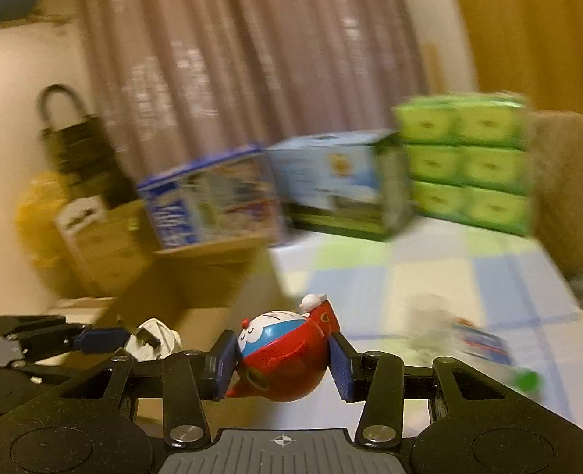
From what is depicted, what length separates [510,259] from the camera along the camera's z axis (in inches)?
18.68

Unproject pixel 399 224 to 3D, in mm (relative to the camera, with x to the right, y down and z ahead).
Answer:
(227, -29, 670)

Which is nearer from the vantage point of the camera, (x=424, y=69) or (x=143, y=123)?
(x=424, y=69)

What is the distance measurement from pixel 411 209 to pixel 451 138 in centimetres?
20.3

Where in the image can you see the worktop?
(437, 273)

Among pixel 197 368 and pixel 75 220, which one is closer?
pixel 197 368

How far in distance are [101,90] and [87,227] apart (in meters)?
1.026

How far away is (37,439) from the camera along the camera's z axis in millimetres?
40

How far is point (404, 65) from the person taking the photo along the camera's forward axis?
132.2 centimetres

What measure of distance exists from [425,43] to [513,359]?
1148mm

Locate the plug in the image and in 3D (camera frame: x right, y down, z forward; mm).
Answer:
[154, 339], at (-107, 79, 231)

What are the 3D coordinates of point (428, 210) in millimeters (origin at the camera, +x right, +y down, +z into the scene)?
(299, -61, 671)

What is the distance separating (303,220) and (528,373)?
593mm

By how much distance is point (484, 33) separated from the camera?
544 millimetres

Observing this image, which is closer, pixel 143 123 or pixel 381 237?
pixel 381 237

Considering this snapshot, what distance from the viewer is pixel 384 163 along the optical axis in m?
0.599

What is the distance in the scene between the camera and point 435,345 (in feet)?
1.230

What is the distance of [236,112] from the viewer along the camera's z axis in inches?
63.46

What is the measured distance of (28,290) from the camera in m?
1.315
